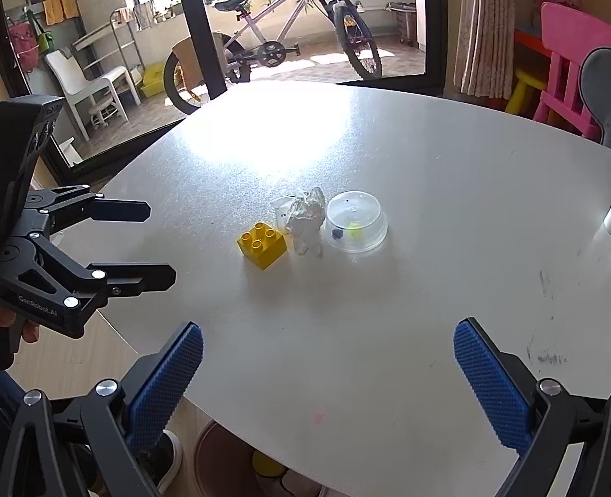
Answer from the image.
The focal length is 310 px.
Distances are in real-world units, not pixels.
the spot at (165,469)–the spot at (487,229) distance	0.73 m
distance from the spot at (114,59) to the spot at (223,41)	1.67 m
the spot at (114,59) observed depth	2.02 m
